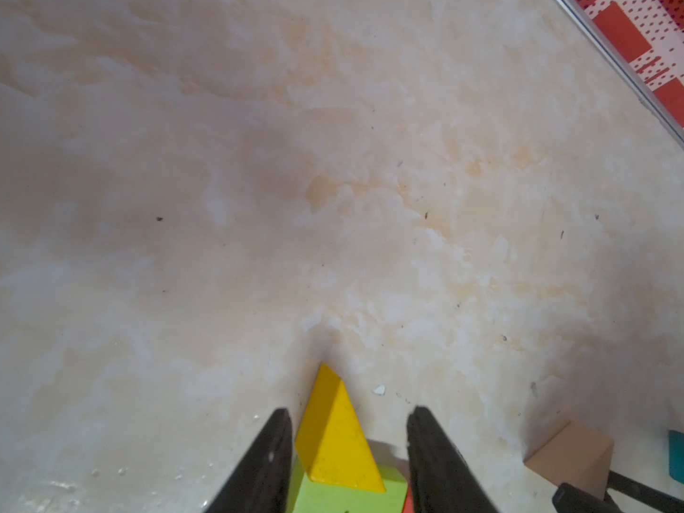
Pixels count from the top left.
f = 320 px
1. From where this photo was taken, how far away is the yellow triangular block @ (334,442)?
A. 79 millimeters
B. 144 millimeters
B.
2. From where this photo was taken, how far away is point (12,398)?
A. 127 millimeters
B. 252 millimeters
A.
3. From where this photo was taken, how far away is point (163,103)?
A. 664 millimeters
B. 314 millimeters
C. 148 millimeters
C.
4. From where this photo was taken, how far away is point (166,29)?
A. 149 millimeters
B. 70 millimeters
A.
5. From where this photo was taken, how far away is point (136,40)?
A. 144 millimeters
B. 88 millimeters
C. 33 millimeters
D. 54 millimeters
A.
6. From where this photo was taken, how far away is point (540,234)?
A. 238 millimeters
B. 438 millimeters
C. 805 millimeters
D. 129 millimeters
A.
